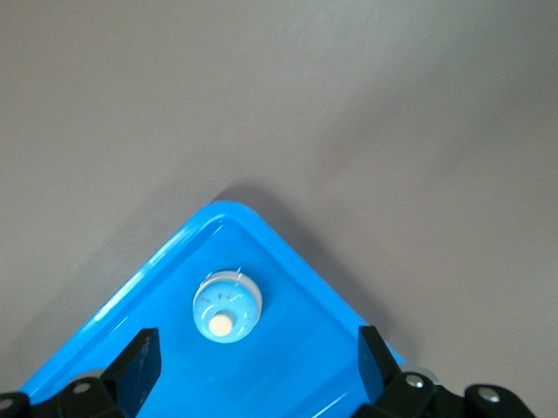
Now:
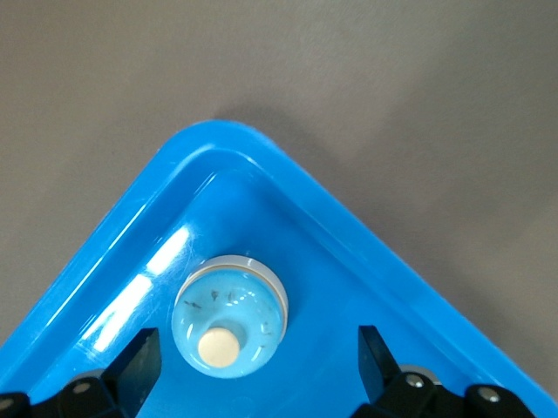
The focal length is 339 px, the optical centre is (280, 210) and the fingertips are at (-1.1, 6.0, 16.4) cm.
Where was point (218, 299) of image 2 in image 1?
[222, 298]
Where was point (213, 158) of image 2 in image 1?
[222, 219]
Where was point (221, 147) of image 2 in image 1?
[227, 216]
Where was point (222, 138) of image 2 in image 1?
[228, 212]
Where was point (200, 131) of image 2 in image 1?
[216, 207]
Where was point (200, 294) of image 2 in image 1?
[211, 295]
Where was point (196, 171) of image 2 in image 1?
[211, 226]
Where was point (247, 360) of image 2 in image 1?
[235, 333]
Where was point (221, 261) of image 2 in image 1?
[223, 275]
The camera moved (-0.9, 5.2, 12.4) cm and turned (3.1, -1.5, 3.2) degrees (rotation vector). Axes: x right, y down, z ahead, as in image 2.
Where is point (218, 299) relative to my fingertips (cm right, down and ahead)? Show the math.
Match in image 1: (222, 298)
Lens distortion: small, but there's too little parallax to triangulate reliably
Depth by eye ≈ 16.3 cm
Right of the camera = (x - centre x) × depth / focal length = (218 - 280) × 16.3 / 339 = -3.0 cm
Down from the camera = (y - centre y) × depth / focal length = (299 - 210) × 16.3 / 339 = 4.3 cm
Offset = (right, down, depth) - fingertips = (-3.0, 4.3, 16.3) - (-1.1, 6.0, 16.4) = (-1.9, -1.7, -0.1) cm
Would closing now pinch that exact spot? maybe
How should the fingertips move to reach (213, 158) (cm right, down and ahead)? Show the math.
Match in image 1: (222, 219)
Lens distortion: small
With the camera's turn undone = (222, 219) rotated by (-3.1, 1.5, -3.2) degrees = (232, 240)
Shift in y = 240 - 158 = 82 px
Pixels from centre = 240 - 210 = 30 px
Depth = (focal length × move down - pixels from centre × move ahead) / shift = (339 × 5.2 - 30 × 12.4) / 82 = (1762.8 - 372) / 82 = 1390.8 / 82 = 17.0 cm
Right of the camera = (x - centre x) × depth / focal length = (213 - 280) × 17.0 / 339 = -3.4 cm
Down from the camera = (y - centre y) × depth / focal length = (158 - 210) × 17.0 / 339 = -2.6 cm
Offset = (right, down, depth) - fingertips = (-3.4, -2.6, 17.0) - (-1.1, 6.0, 16.4) = (-2.3, -8.6, 0.6) cm
Would closing now pinch that exact spot? no
